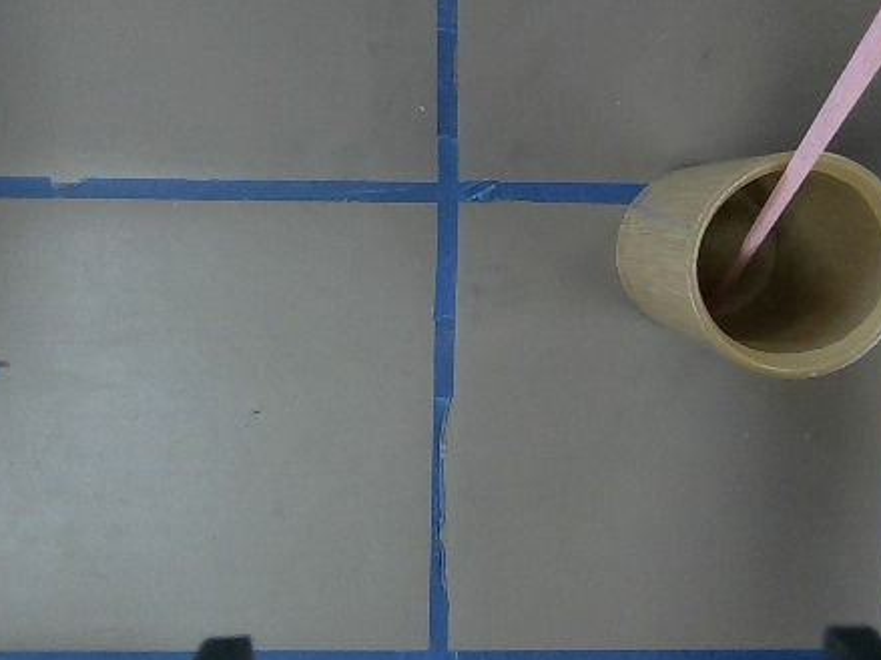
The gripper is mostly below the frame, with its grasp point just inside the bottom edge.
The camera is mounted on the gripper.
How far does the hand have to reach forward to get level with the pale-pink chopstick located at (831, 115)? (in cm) 15.1 cm
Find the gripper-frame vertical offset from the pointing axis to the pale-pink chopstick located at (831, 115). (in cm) Up 10.6 cm
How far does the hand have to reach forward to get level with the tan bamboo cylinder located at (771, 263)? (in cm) 29.5 cm
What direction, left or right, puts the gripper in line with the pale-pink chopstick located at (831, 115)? Right
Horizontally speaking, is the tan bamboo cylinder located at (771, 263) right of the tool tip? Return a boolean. True
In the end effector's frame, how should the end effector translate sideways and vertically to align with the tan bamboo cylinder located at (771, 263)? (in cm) Right 13.4 cm, up 5.0 cm
